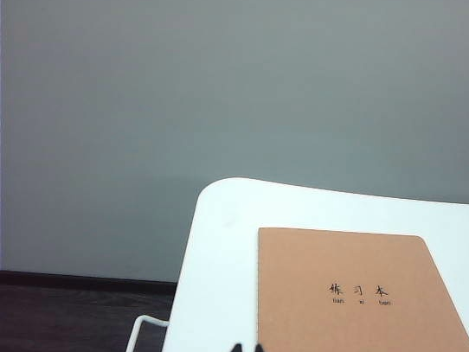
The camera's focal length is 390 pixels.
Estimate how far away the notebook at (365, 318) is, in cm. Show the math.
Actual size ≈ 17.9 cm
Opposite edges: (258, 318), (459, 318)
Size in pixels = 459 − 258 = 201 px
Depth = focal length × actual size / size in pixels = 390 × 17.9 / 201 = 34.7 cm
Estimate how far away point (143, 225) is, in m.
1.00
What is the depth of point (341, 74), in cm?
74.2
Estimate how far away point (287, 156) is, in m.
0.86
